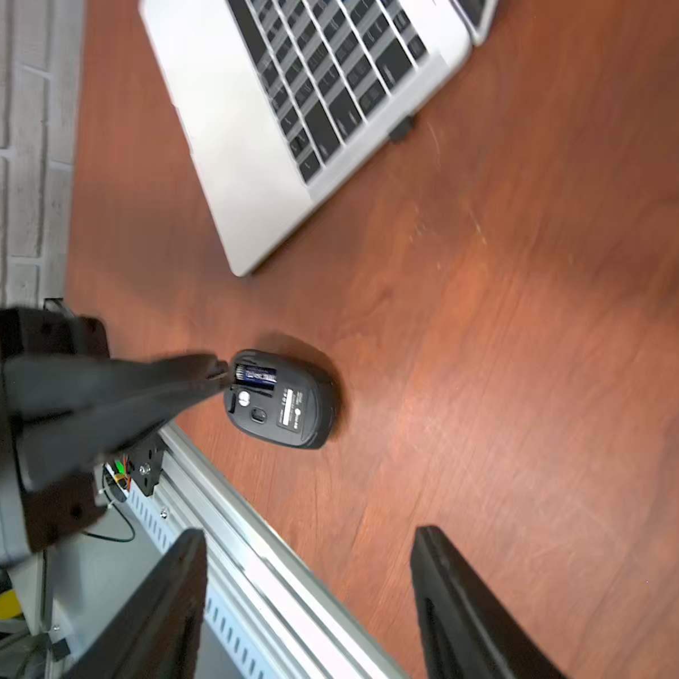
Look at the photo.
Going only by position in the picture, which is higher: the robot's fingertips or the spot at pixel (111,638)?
In the picture, the robot's fingertips appear higher than the spot at pixel (111,638).
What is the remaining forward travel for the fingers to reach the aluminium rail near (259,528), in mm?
169 millimeters forward.
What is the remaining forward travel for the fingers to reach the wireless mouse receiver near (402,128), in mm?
190 millimeters forward.
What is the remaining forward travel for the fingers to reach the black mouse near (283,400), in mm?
161 millimeters forward.
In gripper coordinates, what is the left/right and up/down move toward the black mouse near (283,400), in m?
To center the black mouse near (283,400) on the tool axis, the gripper moves 0.028 meters left and 0.071 meters down.
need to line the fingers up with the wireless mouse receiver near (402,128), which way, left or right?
Easy: right.
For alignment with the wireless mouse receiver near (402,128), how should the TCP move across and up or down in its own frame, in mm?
Move 47 millimeters right and 90 millimeters up.
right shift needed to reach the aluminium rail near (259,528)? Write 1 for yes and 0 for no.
0
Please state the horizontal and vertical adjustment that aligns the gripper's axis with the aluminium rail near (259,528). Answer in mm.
It's 56 millimeters left and 206 millimeters down in the gripper's frame.
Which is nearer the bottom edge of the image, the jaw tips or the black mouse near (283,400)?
The jaw tips are closer to the bottom edge than the black mouse near (283,400).
